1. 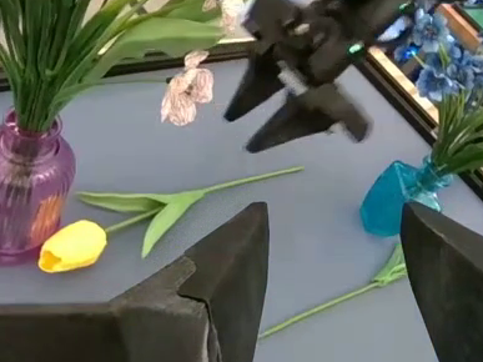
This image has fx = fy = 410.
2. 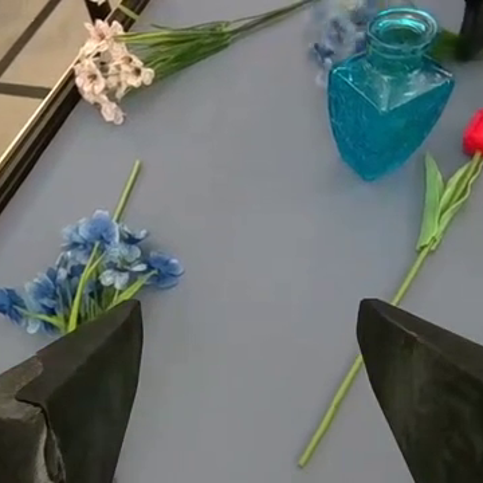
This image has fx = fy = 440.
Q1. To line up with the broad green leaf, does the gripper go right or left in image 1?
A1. left

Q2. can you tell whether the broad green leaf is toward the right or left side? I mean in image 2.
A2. right

